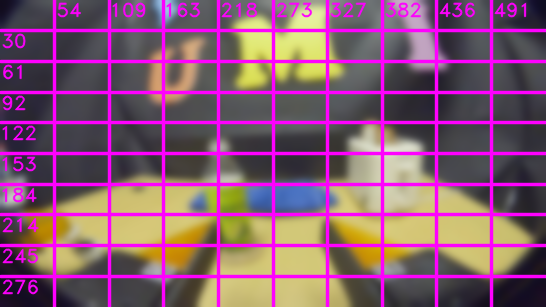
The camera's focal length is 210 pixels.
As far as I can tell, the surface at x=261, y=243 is 0.32 m from the camera.
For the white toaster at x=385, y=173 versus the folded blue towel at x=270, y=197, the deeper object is the folded blue towel.
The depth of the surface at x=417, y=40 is 0.41 m.
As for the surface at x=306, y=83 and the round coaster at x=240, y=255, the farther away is the surface at x=306, y=83.
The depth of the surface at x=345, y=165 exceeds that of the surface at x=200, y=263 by 0.49 m.
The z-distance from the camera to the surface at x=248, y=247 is 0.29 m.
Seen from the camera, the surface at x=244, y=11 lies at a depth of 0.58 m.
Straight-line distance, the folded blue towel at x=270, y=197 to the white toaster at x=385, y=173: 0.28 m.
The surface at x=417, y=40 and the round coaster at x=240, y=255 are 0.77 m apart.
